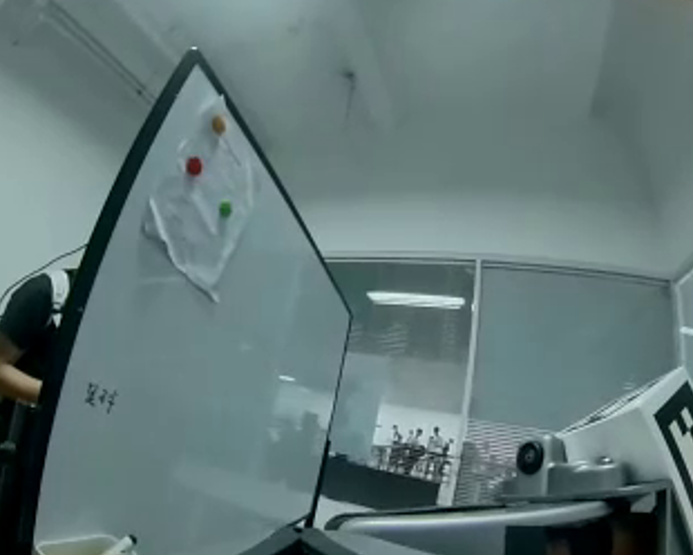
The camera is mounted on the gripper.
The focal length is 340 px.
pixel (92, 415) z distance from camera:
313 mm
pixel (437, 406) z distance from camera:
1862 mm
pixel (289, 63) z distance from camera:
2526 mm
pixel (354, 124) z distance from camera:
2910 mm
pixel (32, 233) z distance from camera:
1592 mm
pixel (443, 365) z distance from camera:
1955 mm
